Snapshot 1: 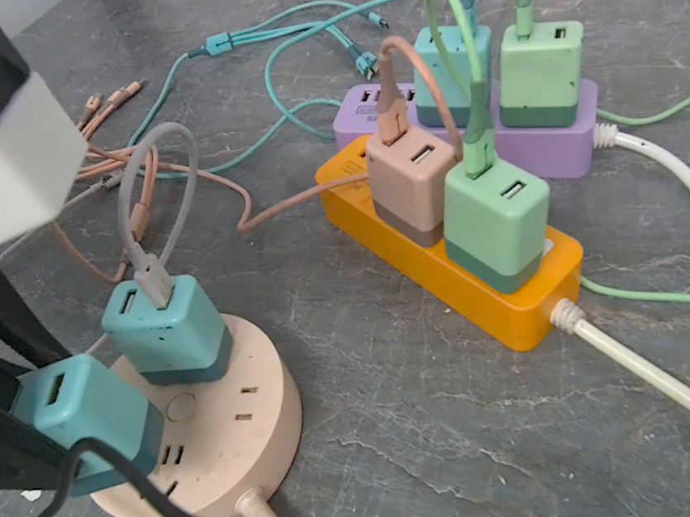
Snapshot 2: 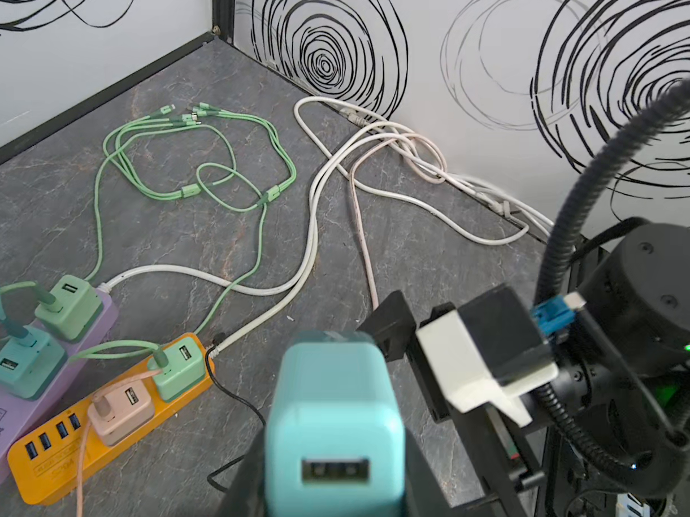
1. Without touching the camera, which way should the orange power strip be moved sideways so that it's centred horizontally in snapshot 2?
Right
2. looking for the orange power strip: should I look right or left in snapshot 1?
Right
